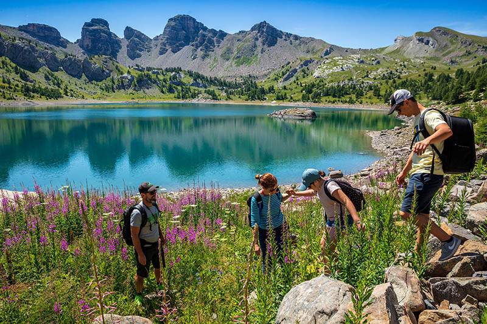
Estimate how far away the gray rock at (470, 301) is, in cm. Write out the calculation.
Edges: (461, 300), (478, 303)
True size ~ 22.7 cm
Size in the image = sqrt((478 - 461)**2 + (303 - 300)**2) = 17 px
Focal length ~ 260 px
Depth = focal length * true size / size in the image = 260 * 22.7 / 17 = 347.2 cm
